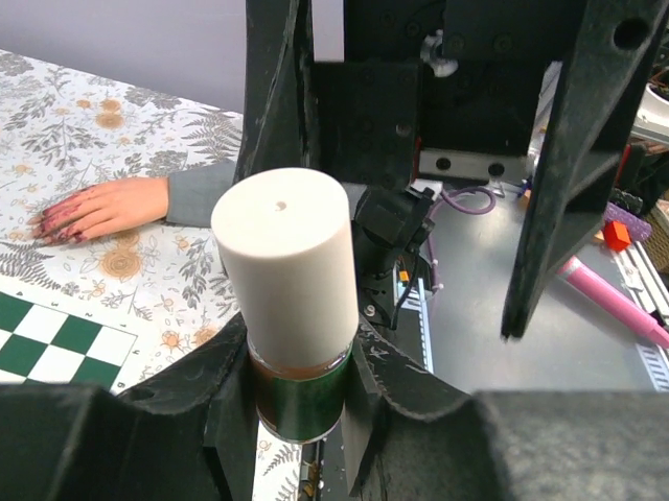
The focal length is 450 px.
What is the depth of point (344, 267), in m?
0.08
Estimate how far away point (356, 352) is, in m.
0.10
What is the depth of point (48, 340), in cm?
44.3
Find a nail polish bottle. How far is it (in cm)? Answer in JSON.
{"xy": [300, 397], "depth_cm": 10.0}
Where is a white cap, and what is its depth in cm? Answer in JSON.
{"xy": [284, 261], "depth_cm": 6.8}
